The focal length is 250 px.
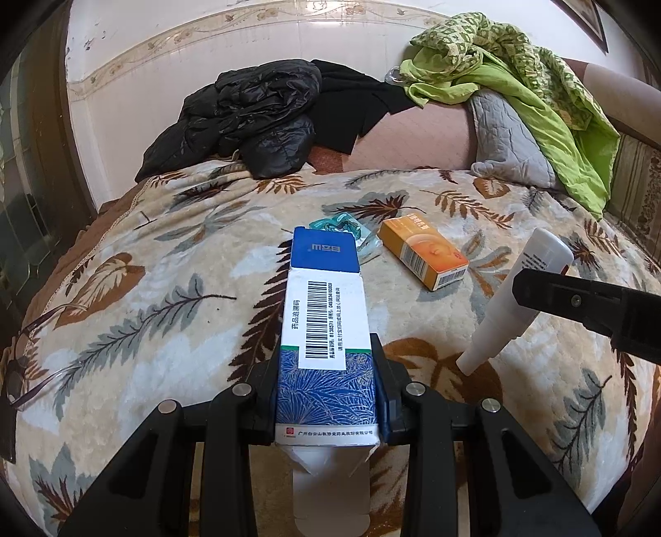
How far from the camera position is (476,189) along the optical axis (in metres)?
0.449

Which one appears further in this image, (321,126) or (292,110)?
(321,126)

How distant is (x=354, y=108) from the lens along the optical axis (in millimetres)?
530

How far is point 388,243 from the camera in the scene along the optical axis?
28.1cm

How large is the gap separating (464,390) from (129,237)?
1.594ft

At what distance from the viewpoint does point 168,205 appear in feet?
1.340

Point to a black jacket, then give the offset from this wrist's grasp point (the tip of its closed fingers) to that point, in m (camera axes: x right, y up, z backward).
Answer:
(248,116), offset (-0.179, 0.387, -0.333)

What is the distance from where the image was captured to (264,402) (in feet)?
0.240

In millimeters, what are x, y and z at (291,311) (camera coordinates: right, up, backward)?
(-15, -15, -99)

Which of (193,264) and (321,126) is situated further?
(321,126)

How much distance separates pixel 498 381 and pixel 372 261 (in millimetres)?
174

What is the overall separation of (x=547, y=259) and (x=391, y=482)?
14.2cm

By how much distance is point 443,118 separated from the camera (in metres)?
0.554

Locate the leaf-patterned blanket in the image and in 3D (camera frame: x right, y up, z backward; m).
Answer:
(165, 289), at (-0.172, -0.016, -0.228)

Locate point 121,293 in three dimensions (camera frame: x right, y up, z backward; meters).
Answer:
(-0.253, -0.023, -0.232)

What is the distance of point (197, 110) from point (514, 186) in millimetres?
822

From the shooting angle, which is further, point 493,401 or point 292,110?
point 292,110

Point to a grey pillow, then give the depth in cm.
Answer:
(508, 132), 45.6 cm

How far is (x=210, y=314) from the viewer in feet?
0.671

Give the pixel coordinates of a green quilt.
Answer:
(517, 83)

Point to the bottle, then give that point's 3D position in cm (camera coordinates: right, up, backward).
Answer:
(509,299), at (9.3, -1.3, -10.7)

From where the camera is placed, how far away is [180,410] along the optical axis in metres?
0.063
